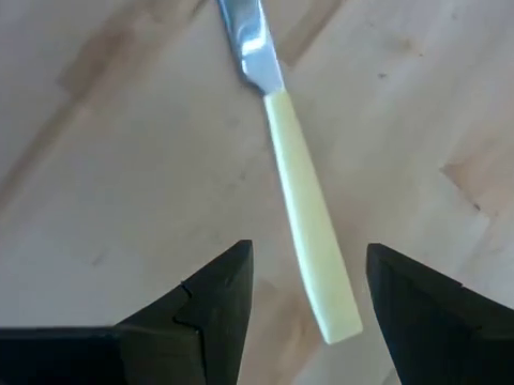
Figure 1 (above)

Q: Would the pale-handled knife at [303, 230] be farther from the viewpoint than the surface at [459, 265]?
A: no
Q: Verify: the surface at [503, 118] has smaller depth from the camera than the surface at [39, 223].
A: no
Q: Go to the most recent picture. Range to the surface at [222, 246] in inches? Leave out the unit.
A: 5.9
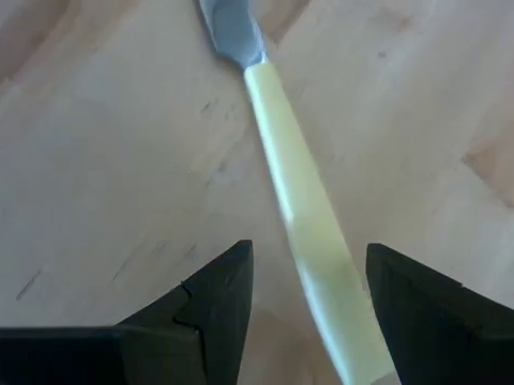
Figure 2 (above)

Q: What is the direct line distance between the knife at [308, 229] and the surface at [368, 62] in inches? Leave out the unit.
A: 2.8
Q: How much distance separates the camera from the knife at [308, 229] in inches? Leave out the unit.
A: 4.6
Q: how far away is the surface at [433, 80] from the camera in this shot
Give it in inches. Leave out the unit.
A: 5.5
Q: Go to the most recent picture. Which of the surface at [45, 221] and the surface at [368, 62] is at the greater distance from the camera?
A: surface at [368, 62]
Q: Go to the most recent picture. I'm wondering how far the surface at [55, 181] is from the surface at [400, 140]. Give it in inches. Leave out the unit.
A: 4.7
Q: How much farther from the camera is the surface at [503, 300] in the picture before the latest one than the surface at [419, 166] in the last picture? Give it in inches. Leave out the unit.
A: 1.9
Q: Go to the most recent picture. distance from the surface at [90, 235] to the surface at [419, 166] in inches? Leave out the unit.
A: 4.7
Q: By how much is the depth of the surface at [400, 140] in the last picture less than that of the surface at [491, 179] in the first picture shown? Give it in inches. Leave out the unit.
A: 1.6
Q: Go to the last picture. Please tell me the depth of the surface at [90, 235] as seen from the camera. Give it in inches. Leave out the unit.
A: 4.2
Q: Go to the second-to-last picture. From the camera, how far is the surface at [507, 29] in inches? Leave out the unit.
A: 6.6
